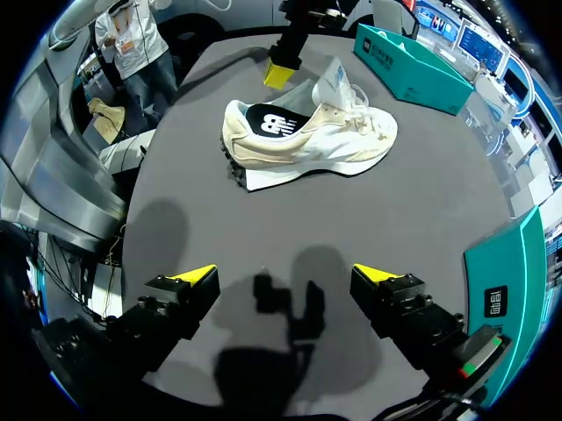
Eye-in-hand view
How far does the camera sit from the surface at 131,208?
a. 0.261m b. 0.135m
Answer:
a
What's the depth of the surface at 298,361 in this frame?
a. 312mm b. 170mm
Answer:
b
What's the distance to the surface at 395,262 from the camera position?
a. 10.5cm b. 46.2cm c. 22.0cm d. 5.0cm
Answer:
c
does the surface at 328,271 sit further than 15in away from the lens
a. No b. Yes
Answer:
a
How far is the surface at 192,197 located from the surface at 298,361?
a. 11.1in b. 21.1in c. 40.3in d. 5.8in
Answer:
a
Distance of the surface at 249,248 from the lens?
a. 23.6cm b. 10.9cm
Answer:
a
